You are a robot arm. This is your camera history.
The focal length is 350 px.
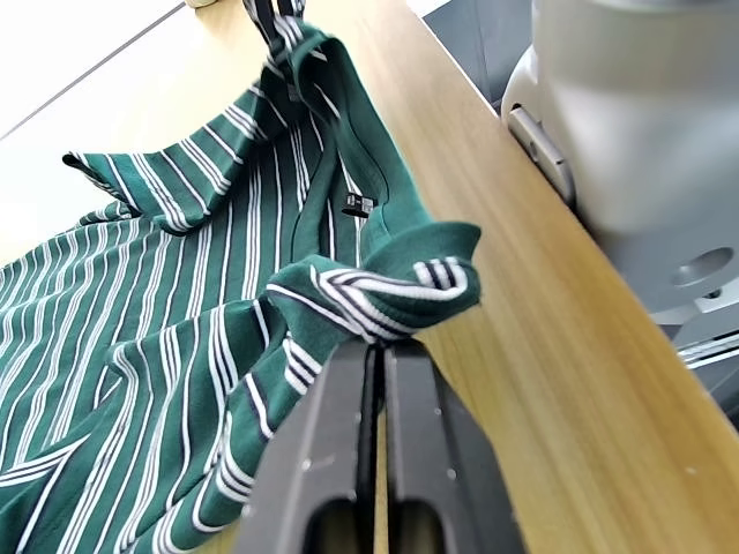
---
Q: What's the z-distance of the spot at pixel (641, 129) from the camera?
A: 10.4 centimeters
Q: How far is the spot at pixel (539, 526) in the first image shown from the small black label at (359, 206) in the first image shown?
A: 13.0 centimeters
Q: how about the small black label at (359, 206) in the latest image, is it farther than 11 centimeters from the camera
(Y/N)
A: Y
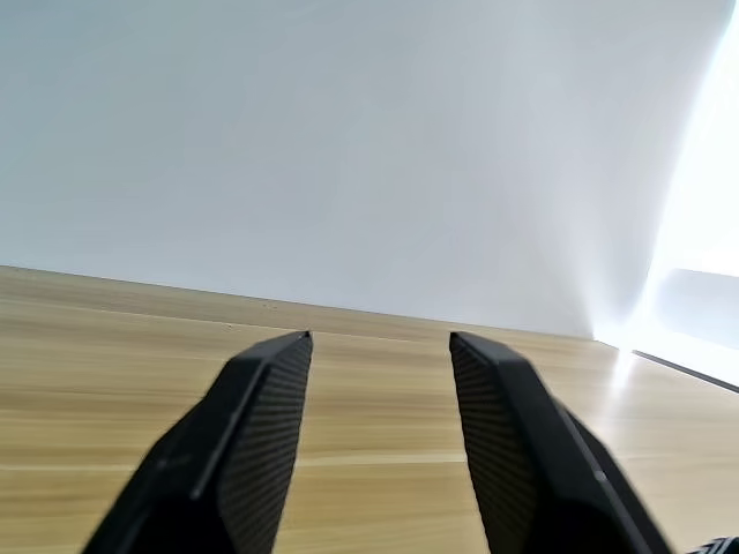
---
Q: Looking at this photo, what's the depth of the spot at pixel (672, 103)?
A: 80.1 centimeters
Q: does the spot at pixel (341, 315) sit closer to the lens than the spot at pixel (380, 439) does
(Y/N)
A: N
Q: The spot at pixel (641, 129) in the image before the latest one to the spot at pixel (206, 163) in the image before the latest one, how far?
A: 23.0 centimeters
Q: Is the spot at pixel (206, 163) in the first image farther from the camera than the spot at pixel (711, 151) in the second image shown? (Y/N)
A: N
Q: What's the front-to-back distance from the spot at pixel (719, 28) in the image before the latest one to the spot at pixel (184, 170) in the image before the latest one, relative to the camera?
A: 15.1 centimeters
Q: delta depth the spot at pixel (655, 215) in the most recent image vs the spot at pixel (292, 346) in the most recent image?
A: 78.1 centimeters
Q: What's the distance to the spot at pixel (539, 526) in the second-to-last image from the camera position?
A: 9.2 centimeters
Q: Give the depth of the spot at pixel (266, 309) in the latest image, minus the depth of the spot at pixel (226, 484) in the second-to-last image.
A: 52.2 centimeters
